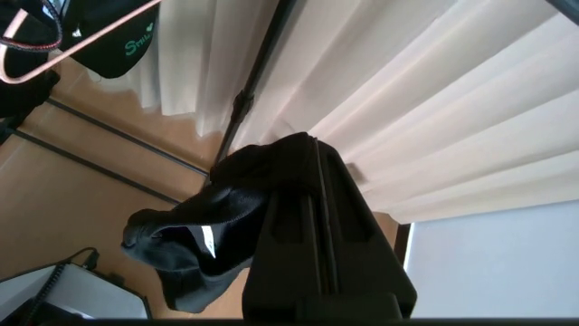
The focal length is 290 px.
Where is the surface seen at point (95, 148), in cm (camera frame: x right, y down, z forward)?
(-77.7, -6.6, 119.0)

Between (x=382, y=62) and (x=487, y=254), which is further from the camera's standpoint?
(x=487, y=254)

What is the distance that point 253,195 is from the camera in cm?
11.6

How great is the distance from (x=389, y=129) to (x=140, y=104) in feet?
3.468

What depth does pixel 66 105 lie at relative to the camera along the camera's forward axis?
119.8 centimetres

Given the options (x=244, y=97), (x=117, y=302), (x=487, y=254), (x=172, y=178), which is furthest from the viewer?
(x=172, y=178)

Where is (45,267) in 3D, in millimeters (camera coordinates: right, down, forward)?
(-669, 286, 812)

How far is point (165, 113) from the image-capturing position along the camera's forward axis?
1279 millimetres

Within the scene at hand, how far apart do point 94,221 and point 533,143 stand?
1.440 metres

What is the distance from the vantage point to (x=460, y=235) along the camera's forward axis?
3.975ft

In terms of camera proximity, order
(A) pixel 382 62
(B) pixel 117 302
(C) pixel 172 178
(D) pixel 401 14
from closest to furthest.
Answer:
(D) pixel 401 14 < (A) pixel 382 62 < (B) pixel 117 302 < (C) pixel 172 178

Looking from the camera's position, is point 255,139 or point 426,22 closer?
point 426,22

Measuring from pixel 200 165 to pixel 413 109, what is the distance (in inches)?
36.04

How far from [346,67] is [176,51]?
20.78 inches

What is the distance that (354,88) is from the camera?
2.609ft

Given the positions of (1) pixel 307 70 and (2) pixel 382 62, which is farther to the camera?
(1) pixel 307 70

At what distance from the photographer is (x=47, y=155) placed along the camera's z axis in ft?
3.690

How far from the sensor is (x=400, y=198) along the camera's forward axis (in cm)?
132.9

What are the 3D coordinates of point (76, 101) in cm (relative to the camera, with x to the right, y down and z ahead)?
(-87.8, -26.0, 122.2)

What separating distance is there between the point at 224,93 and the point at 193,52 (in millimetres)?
186

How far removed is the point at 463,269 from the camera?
1.131 metres

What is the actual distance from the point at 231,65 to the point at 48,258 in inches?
36.47

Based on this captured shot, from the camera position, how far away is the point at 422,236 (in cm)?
140.9
